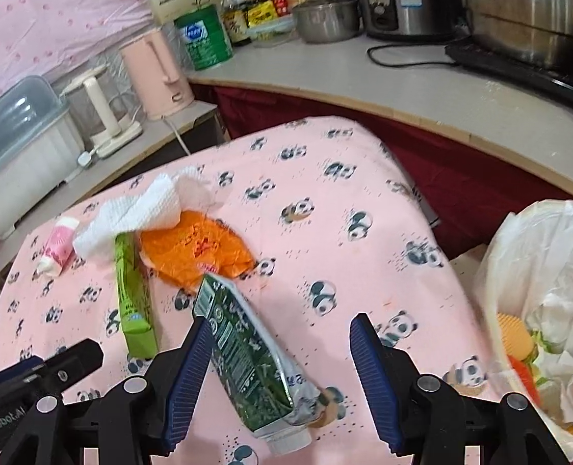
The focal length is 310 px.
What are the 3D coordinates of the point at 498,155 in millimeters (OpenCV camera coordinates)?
(244, -91, 298)

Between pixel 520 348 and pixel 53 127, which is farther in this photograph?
pixel 53 127

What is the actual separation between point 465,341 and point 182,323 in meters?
0.238

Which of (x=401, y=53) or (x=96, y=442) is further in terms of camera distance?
(x=401, y=53)

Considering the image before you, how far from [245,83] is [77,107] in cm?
45.4

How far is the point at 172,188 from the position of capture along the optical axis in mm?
294

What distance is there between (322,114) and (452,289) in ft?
1.332

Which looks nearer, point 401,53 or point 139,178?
point 139,178

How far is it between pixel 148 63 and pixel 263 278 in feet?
2.256

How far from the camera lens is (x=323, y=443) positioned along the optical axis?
173 mm

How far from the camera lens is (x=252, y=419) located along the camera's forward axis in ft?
0.543

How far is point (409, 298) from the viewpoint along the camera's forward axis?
22.7cm

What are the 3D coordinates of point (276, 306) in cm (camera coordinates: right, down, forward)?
(-0.9, 6.2, 26.0)

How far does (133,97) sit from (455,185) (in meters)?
0.907

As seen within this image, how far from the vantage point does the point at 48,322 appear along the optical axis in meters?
0.316

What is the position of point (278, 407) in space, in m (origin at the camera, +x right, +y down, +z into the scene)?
(-0.004, 0.096, 0.154)

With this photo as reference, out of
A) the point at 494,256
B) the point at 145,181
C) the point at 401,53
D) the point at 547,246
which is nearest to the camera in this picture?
the point at 494,256

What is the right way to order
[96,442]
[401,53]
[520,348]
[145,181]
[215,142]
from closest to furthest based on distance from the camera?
[96,442] < [520,348] < [145,181] < [401,53] < [215,142]

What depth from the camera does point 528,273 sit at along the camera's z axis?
11.27 inches

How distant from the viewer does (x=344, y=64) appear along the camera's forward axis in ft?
1.837

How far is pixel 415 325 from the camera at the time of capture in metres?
0.212

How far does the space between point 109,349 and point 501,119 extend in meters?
0.536

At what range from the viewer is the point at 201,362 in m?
0.100
